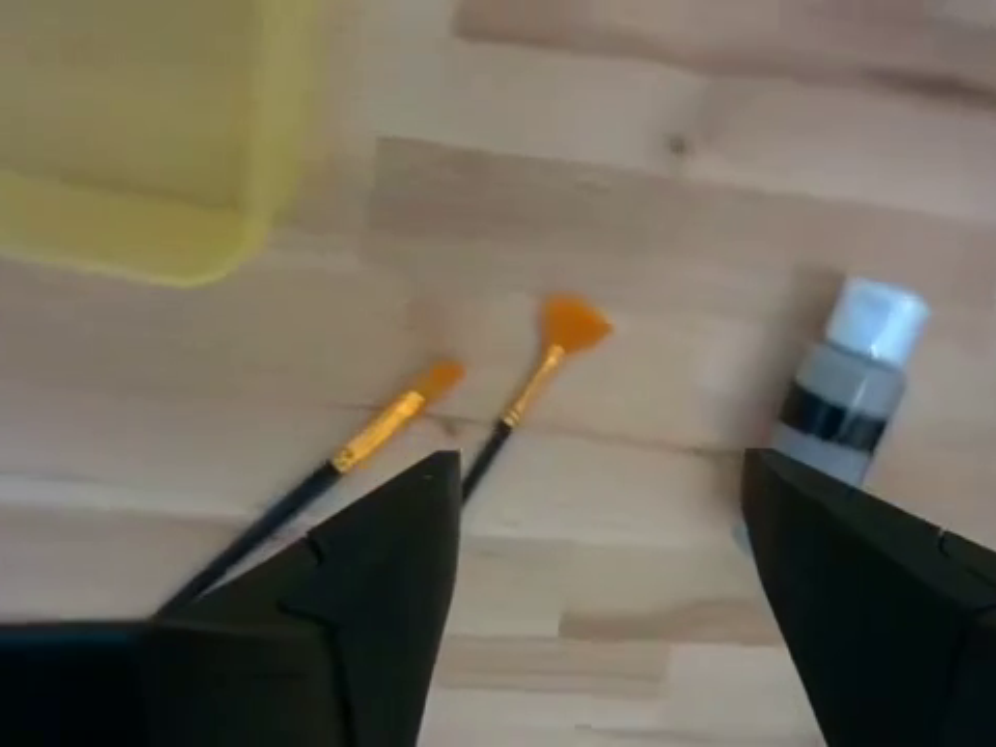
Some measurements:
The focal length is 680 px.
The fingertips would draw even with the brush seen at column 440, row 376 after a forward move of 4.6 in.
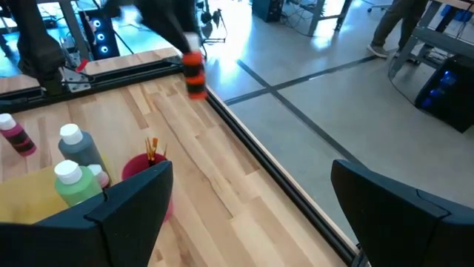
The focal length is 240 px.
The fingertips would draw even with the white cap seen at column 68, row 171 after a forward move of 7.3 in.
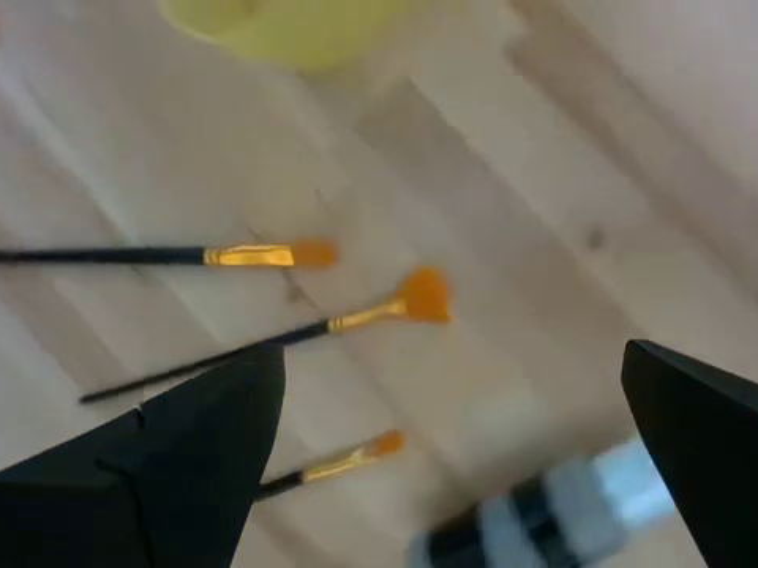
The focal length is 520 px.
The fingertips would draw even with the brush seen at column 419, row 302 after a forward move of 3.6 in.
